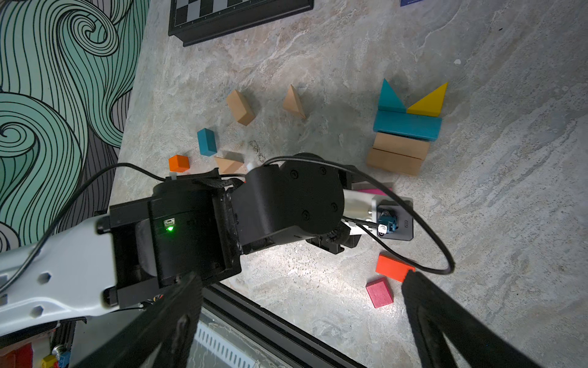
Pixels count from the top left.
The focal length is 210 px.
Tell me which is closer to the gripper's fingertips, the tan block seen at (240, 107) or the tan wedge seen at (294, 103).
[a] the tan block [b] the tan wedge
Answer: b
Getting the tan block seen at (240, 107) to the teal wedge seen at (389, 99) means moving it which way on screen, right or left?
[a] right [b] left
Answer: a
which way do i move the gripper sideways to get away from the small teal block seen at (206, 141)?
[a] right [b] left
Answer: a
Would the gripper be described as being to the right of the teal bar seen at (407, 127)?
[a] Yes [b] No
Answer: b
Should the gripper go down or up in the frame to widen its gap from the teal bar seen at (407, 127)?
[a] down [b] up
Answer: a
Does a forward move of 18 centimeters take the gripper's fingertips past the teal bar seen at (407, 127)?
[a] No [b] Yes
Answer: a
